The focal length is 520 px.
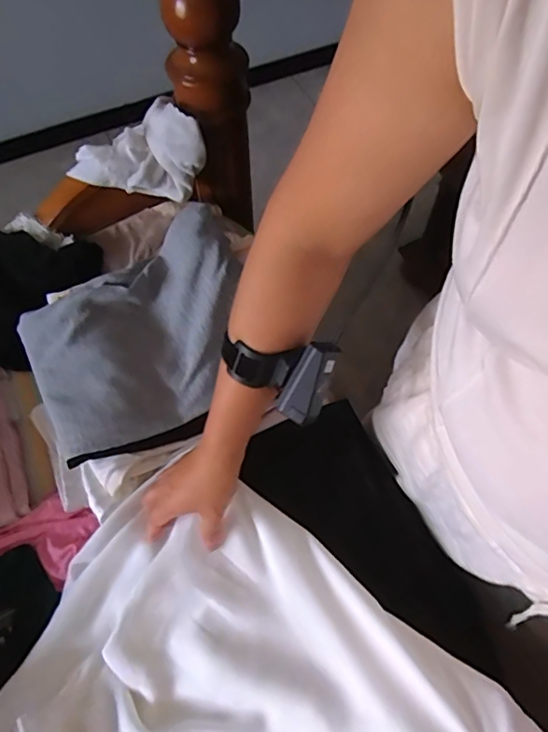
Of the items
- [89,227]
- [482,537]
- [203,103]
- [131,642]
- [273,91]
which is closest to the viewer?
[482,537]

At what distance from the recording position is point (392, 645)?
505mm

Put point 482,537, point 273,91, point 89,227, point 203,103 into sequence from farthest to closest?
1. point 273,91
2. point 89,227
3. point 203,103
4. point 482,537

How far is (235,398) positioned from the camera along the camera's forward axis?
1.546 ft

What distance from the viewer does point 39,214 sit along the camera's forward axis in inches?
33.05

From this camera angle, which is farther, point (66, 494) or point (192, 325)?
point (192, 325)

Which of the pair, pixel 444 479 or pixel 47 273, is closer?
pixel 444 479

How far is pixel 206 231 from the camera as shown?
0.692 meters

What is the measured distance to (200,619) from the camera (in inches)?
21.39

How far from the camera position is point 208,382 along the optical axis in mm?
657

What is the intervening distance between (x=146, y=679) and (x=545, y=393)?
463mm

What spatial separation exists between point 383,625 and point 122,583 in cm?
27.4

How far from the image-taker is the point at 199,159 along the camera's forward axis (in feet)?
2.522

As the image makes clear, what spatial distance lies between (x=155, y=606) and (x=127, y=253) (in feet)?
1.702

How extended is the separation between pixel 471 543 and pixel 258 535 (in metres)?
0.208

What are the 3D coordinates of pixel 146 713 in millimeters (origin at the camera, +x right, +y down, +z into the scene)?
(-126, 334, 530)

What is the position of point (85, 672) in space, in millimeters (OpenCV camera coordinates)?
(-196, 313, 556)

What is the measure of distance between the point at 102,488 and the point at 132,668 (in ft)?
0.592

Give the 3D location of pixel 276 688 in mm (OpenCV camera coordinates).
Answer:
(1, 292, 506)

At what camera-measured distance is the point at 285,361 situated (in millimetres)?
445

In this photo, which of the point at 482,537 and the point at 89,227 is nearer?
the point at 482,537

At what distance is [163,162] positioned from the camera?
0.774 meters

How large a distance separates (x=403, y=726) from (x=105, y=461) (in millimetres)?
378
